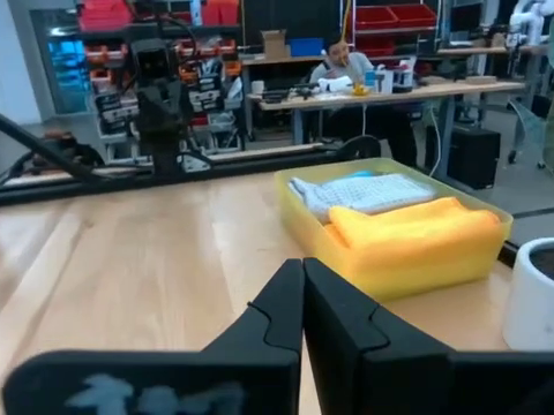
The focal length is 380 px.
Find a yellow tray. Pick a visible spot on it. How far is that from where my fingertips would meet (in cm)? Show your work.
Where the fingertips would meet: pixel (300, 274), depth ≈ 10.9 cm
Yellow tray: pixel (455, 265), depth ≈ 36.0 cm
Forward = object depth - fingertip depth = 36.0 - 10.9 = 25.1 cm
Right of the fingertips ≈ 17.4 cm
Down from the fingertips ≈ 3.5 cm
Straight-line distance = sqrt(forward^2 + right^2 + down^2) = sqrt(25.1^2 + 17.4^2 + 3.5^2) = 30.7 cm
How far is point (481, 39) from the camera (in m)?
3.469
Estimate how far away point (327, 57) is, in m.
2.446
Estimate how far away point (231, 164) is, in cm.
76.0
